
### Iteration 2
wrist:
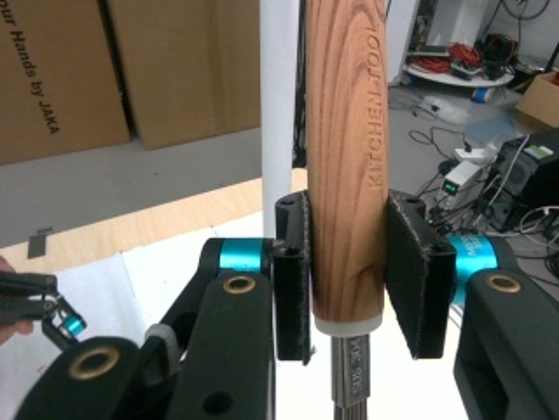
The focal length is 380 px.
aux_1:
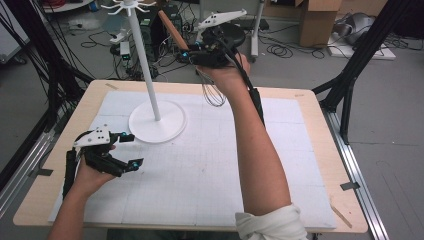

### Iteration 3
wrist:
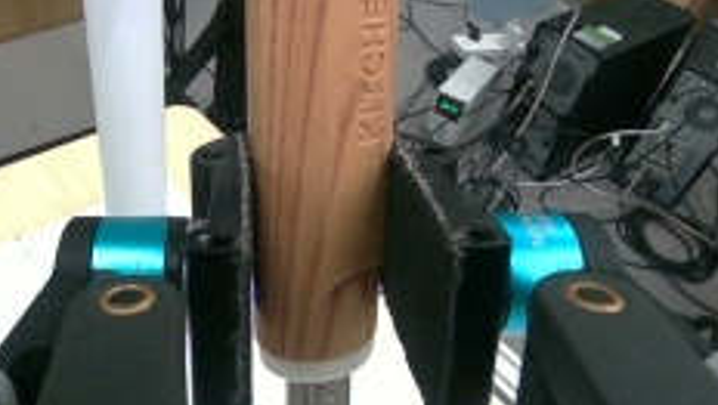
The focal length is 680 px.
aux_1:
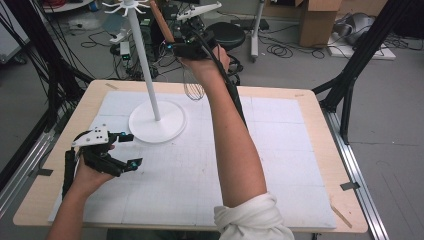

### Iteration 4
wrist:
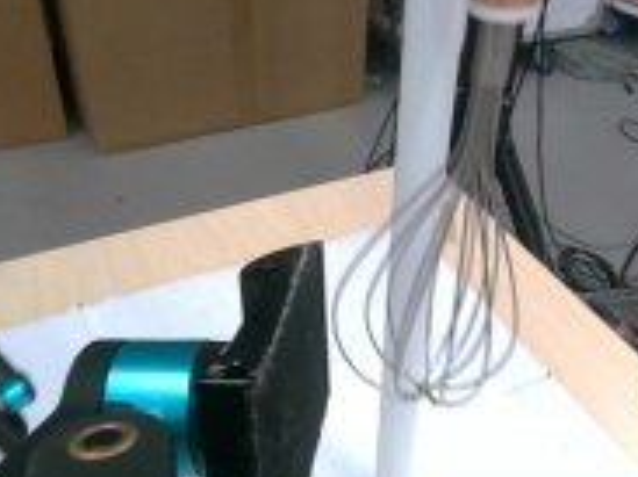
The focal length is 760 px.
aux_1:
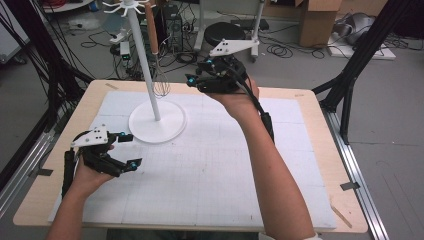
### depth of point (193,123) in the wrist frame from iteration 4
6.5 ft

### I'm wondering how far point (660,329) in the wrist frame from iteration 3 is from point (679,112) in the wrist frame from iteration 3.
5.4 ft

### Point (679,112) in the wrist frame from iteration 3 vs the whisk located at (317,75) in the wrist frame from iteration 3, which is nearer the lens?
the whisk located at (317,75) in the wrist frame from iteration 3

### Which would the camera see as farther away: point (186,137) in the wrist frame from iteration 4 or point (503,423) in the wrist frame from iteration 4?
point (186,137) in the wrist frame from iteration 4

